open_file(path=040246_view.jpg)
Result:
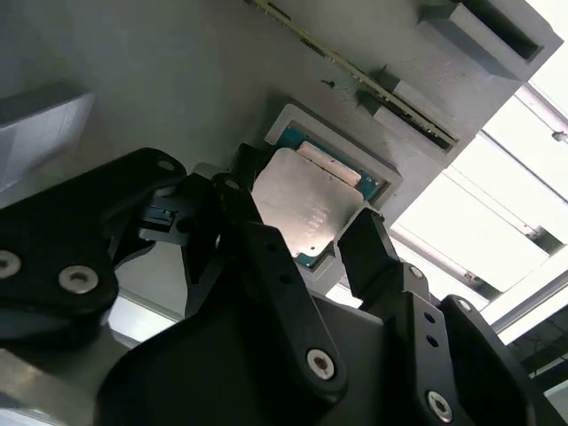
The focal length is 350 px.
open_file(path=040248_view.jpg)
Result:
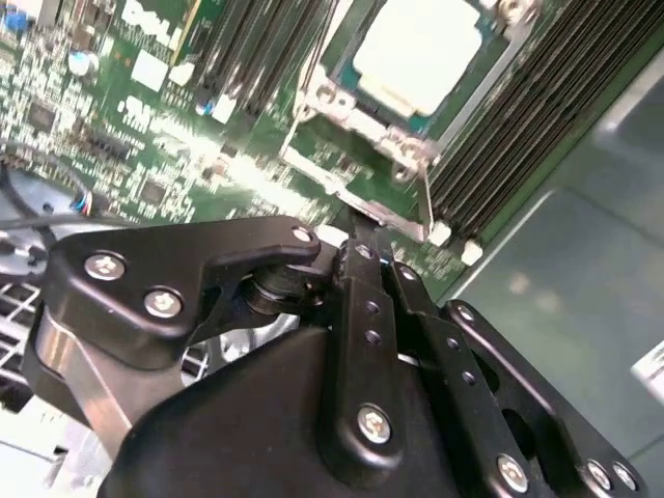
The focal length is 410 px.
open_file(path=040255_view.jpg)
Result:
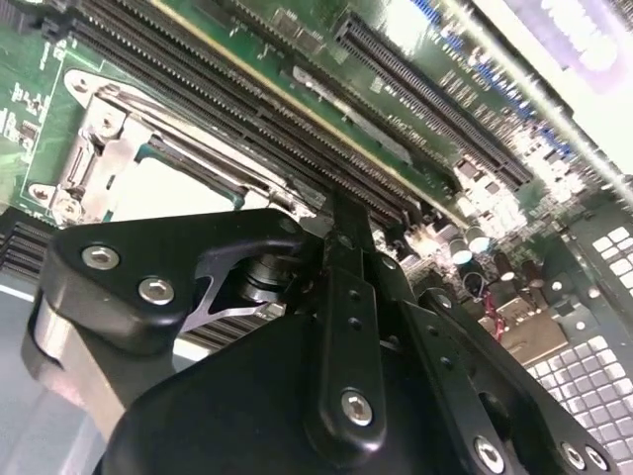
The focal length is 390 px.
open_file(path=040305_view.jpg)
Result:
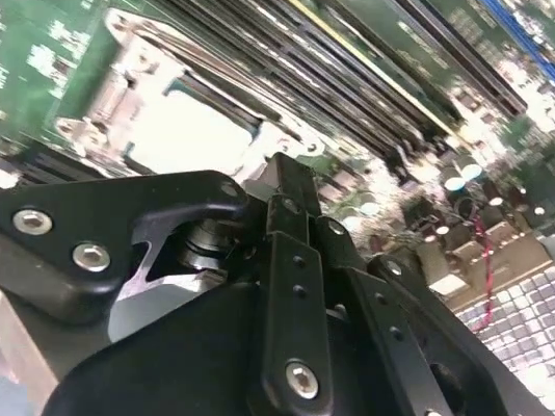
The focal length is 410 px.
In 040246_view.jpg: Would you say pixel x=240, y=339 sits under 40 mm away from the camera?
no

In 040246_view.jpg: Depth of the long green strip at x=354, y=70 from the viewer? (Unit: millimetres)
124 mm

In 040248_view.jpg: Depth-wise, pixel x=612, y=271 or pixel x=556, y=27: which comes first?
pixel x=612, y=271

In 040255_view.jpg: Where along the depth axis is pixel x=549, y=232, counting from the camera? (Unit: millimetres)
175 mm

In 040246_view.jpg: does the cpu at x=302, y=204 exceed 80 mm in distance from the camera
yes

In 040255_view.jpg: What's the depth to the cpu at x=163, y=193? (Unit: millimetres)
152 mm

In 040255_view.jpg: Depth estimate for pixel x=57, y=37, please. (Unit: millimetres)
111 mm

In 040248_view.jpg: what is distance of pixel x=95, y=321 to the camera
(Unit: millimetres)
66 mm

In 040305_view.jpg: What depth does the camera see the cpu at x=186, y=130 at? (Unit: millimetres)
172 mm

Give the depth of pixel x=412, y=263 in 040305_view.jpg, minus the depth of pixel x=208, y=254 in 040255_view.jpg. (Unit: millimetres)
147 mm

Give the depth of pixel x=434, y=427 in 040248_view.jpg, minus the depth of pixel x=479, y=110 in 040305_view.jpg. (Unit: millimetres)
-100 mm

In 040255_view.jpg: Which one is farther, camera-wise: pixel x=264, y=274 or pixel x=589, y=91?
pixel x=264, y=274

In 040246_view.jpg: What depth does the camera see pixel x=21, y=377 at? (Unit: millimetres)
55 mm

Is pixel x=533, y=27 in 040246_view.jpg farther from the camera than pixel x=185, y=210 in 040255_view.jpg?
no

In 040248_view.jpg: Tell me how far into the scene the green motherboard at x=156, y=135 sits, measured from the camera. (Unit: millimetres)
195 mm

